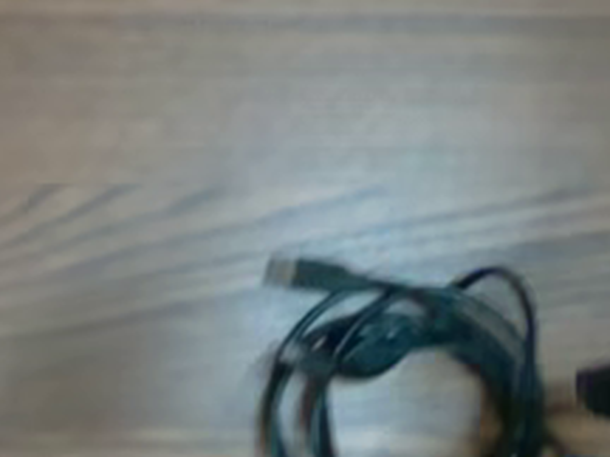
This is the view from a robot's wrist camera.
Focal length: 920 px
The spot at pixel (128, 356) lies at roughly 442 mm from the camera.
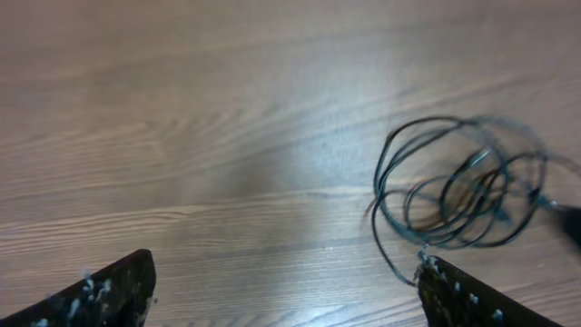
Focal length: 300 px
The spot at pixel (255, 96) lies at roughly 411 mm from the camera.
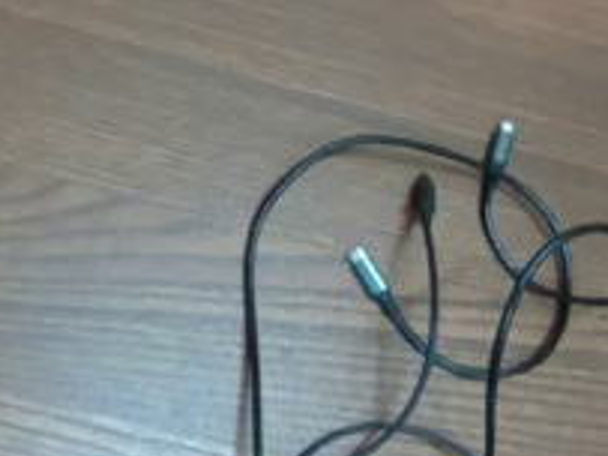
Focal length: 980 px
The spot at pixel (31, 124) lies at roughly 526 mm from the camera.
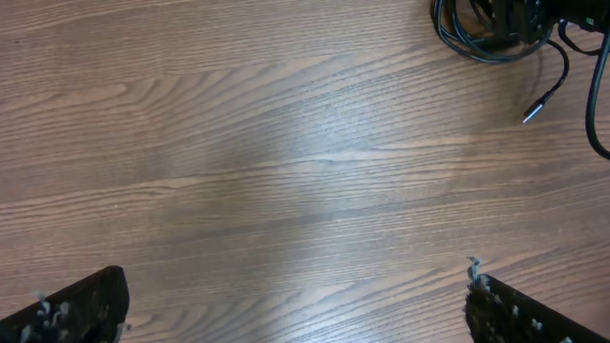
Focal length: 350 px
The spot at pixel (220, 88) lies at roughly 426 mm from the camera.
